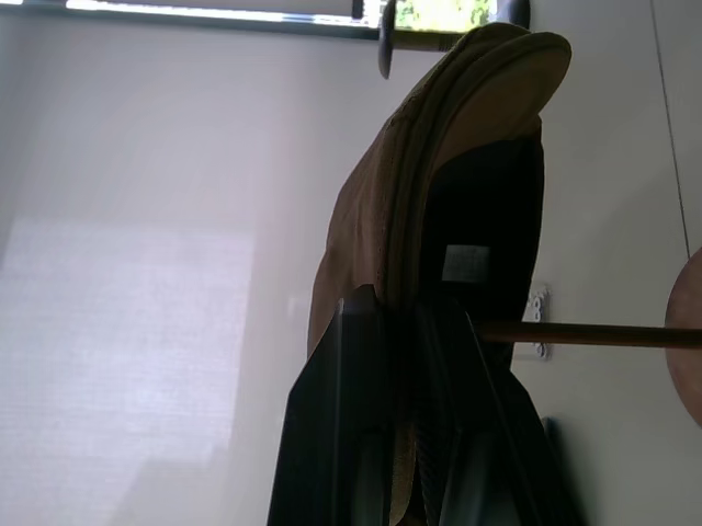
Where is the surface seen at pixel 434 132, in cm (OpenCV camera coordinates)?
(1.7, -2.8, 8.9)

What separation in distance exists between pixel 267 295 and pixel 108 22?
27.28 inches

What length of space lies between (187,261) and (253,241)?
0.459ft

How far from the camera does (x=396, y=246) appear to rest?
0.288ft

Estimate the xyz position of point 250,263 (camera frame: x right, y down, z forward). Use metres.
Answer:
(-0.196, -0.002, 0.847)

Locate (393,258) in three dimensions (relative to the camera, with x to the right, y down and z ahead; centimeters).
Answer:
(0.9, -0.1, 8.8)

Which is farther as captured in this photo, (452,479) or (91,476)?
(91,476)

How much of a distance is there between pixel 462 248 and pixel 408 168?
9.4cm

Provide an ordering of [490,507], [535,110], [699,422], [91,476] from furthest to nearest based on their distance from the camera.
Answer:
[91,476], [699,422], [535,110], [490,507]

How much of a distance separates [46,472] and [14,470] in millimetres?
59

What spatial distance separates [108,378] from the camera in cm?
83.5

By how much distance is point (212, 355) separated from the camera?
2.719 ft

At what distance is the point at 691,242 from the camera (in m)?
0.291

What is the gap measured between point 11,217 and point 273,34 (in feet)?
2.186

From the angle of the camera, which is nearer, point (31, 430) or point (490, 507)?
point (490, 507)

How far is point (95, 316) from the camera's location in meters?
0.854

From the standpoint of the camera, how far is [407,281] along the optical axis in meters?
0.088

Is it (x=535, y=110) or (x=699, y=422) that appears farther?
(x=699, y=422)

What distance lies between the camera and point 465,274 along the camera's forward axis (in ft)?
0.583

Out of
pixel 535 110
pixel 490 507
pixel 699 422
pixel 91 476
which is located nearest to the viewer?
pixel 490 507

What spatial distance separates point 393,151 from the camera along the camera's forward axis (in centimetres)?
8.8

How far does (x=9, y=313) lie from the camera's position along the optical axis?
859mm

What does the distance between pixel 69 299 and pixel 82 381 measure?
16.7 cm
